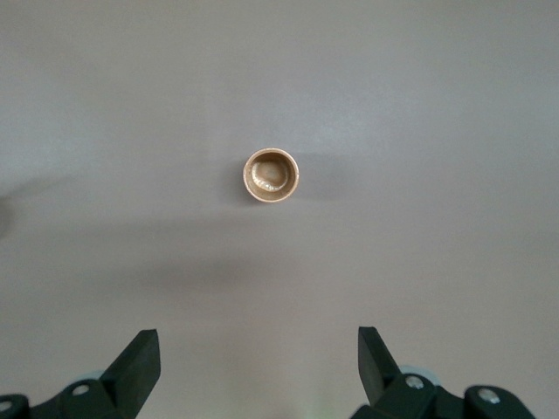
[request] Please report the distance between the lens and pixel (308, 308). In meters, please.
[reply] 0.654
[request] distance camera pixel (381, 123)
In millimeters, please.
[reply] 607
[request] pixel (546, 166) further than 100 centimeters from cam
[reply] nope
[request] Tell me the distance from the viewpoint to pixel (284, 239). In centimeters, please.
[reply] 63.3
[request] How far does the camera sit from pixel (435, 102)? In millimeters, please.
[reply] 604
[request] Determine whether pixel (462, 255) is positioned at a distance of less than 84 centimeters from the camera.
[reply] yep
